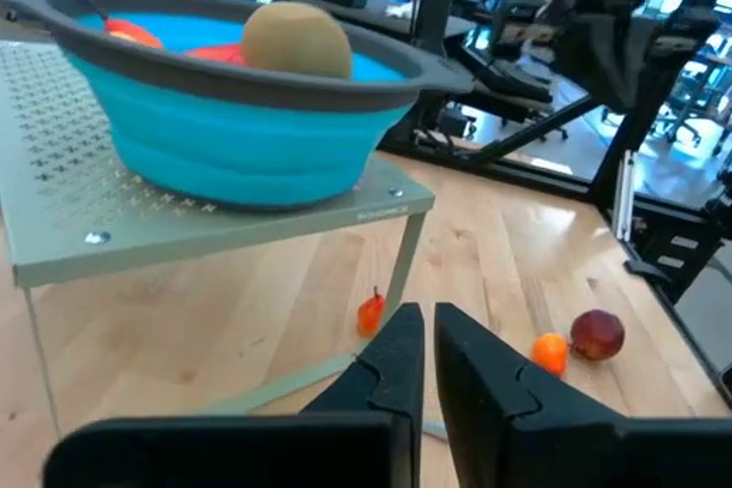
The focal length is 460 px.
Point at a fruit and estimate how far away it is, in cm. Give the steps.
Location: (597, 327)
Edges: (597, 309), (597, 360)
Apparent size = 360 - 309 = 51 px
True size ~ 4.7 cm
Depth = focal length * true size / apparent size = 460 * 4.7 / 51 = 42.4 cm
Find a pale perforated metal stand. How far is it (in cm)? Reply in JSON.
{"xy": [92, 222], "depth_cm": 20.4}
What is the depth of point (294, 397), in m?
0.33
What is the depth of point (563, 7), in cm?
38.2
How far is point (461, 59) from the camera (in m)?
1.17
